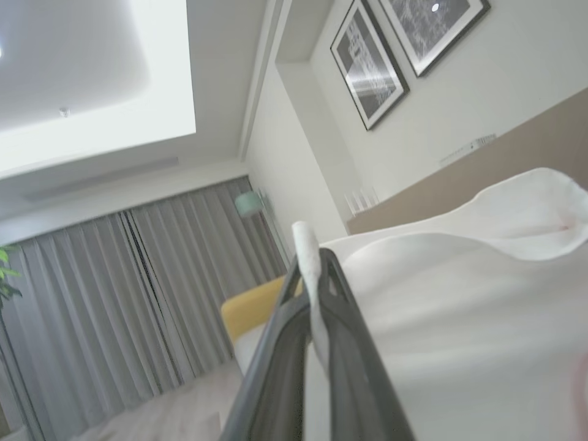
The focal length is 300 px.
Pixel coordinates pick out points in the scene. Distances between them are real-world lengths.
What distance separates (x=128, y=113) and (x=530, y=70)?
2.82m

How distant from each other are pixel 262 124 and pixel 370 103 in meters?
1.30

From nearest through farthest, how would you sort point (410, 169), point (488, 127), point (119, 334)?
1. point (488, 127)
2. point (410, 169)
3. point (119, 334)

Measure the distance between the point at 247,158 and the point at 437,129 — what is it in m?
2.65

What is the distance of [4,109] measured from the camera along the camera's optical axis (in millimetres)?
2154

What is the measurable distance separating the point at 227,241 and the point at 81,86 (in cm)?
203.0

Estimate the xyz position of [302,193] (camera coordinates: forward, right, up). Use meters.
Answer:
(2.485, 0.076, 0.219)

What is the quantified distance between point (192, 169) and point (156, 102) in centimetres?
114.4

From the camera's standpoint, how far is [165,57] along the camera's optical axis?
2.23m

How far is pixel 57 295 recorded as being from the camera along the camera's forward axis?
312.7 centimetres

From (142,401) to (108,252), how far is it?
5.290 feet

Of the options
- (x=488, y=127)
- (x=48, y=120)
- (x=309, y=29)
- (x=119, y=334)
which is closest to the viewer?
(x=488, y=127)

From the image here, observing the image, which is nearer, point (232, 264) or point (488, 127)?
point (488, 127)

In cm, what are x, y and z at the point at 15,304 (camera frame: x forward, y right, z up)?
(300.2, -277.5, -84.0)

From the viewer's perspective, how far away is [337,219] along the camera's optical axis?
207.2cm

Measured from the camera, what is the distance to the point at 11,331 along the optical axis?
294.2 centimetres

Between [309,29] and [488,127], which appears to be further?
[309,29]

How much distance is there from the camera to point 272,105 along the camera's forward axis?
2.46 meters

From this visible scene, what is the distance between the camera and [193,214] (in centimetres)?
365.6

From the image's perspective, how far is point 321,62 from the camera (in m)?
2.15

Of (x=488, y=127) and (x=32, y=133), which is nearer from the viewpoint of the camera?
(x=488, y=127)

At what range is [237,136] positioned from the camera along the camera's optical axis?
346.7 centimetres

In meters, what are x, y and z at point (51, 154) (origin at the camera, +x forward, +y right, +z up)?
(2.680, -2.102, 0.576)
